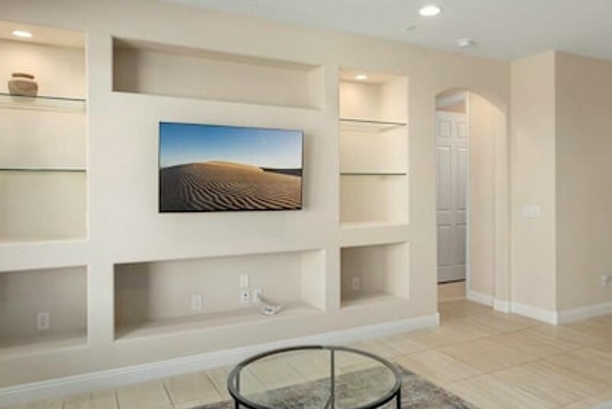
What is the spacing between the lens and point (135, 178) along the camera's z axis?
346 cm

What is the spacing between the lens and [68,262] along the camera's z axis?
10.7 feet

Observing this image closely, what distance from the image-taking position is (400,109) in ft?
14.8

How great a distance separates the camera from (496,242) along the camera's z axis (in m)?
5.27

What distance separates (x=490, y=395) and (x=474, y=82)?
315 centimetres

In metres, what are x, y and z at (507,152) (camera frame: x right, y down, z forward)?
(2.23, -0.57, 5.06)

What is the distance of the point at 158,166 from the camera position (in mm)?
3499

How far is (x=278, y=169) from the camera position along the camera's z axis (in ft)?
12.6

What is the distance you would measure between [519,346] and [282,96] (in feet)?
9.97

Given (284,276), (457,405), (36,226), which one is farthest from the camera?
(284,276)

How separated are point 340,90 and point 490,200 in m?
2.32

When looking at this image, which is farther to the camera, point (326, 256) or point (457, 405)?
point (326, 256)

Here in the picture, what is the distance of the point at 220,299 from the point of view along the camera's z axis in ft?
13.5

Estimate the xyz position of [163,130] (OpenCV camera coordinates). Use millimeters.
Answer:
(-1030, -537, 3462)

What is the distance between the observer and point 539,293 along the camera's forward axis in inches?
189

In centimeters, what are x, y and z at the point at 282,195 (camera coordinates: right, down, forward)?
(-19, -7, 389)

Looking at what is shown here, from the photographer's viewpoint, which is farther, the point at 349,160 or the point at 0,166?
the point at 349,160

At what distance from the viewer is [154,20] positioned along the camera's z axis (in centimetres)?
349

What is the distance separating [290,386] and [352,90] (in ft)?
10.4

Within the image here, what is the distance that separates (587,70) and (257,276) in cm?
404

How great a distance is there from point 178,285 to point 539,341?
320 cm

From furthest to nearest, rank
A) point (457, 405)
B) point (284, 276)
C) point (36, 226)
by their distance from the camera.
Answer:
point (284, 276), point (36, 226), point (457, 405)
